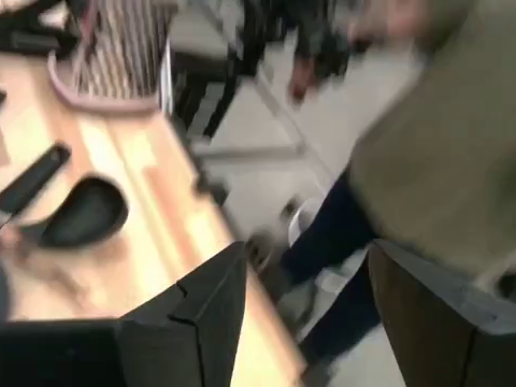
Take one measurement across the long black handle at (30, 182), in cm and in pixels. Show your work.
Real size ~ 11.0 cm
Edge pixels: (2, 210), (68, 148)
Apparent size = sqrt((68 - 2)**2 + (210 - 148)**2) = 91 px
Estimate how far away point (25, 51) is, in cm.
51.6
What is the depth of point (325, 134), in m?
2.673
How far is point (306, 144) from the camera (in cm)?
248.3
